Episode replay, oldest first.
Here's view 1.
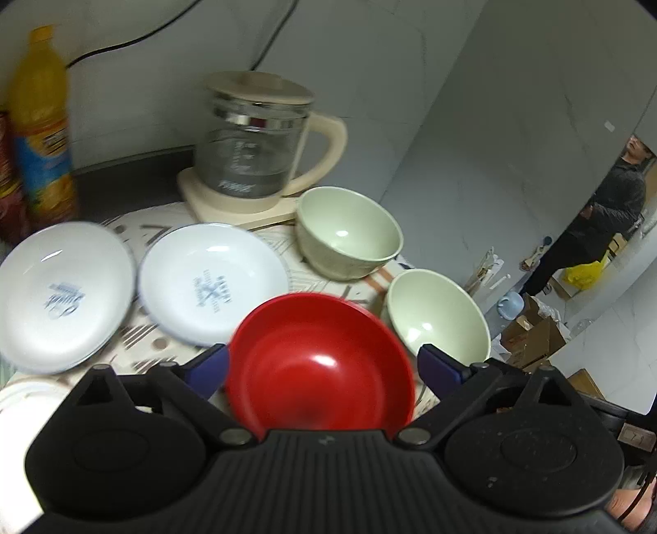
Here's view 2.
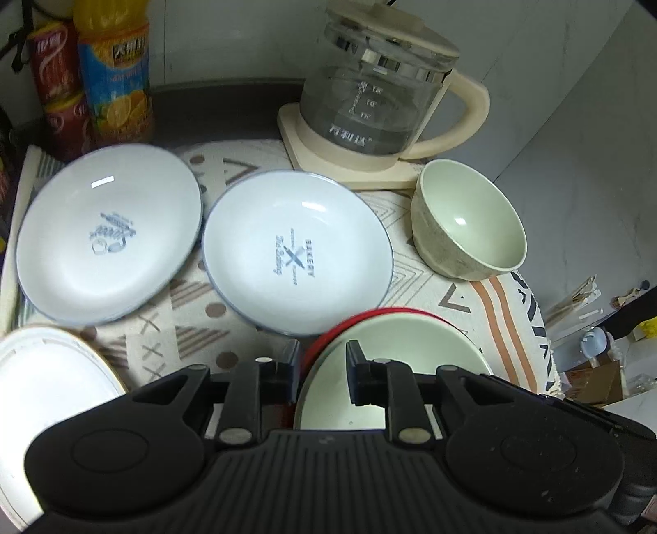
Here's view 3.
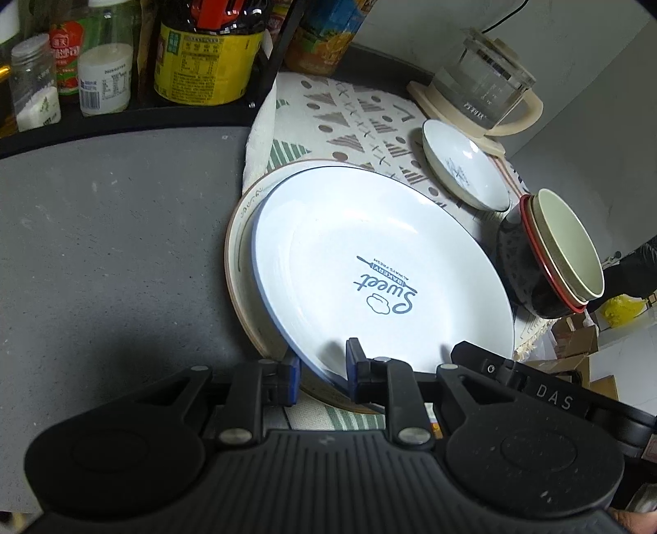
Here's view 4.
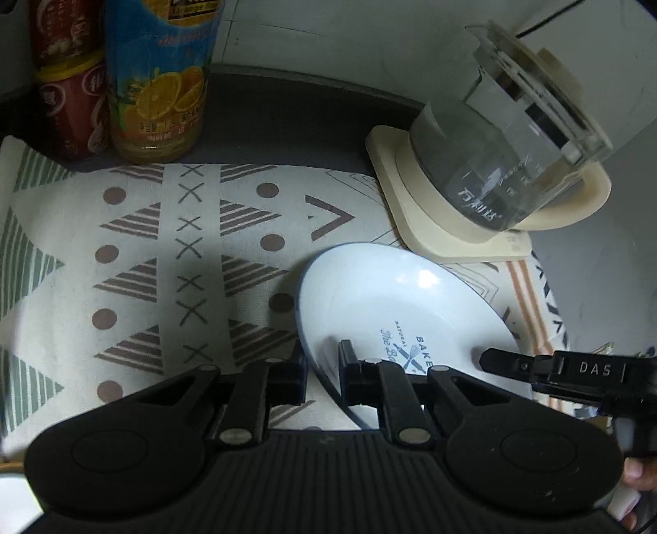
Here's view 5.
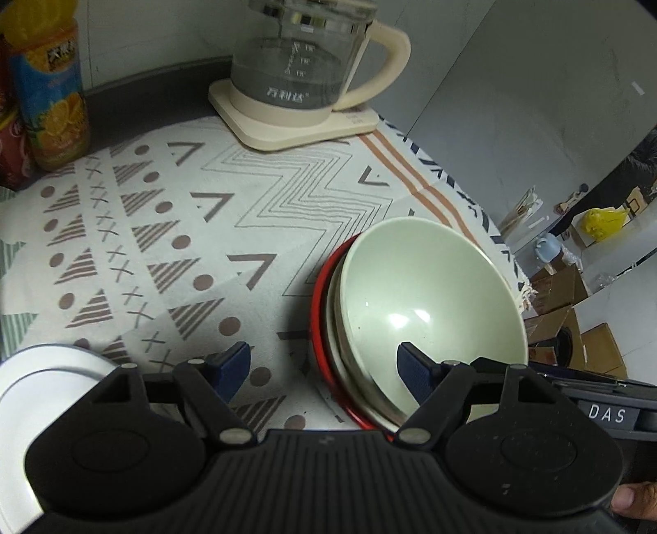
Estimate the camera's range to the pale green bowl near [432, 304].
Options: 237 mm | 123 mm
237 mm

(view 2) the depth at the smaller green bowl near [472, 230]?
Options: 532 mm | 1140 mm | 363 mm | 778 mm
363 mm

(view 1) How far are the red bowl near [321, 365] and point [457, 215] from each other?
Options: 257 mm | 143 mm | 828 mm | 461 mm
828 mm

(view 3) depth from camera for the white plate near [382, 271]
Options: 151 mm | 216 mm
216 mm

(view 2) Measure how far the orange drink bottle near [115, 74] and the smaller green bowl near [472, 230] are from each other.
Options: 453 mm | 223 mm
453 mm

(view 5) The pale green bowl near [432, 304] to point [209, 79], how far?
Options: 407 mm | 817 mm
407 mm

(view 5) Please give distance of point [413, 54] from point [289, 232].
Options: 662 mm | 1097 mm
662 mm

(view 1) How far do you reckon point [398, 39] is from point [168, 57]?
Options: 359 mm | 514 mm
514 mm

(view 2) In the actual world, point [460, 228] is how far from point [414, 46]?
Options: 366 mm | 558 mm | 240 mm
240 mm

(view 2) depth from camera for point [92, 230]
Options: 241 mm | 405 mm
241 mm

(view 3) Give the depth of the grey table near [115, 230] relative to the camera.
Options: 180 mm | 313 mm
180 mm

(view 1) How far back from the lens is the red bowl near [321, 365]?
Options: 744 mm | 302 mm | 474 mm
302 mm

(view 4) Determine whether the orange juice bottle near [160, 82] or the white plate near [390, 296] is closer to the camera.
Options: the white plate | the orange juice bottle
the orange juice bottle

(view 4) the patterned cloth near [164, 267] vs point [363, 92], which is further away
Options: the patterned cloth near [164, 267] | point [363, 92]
point [363, 92]

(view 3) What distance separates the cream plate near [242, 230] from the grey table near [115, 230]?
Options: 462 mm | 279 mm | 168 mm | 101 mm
101 mm

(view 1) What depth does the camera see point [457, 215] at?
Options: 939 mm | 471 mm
939 mm

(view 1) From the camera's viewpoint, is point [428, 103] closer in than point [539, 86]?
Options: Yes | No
No

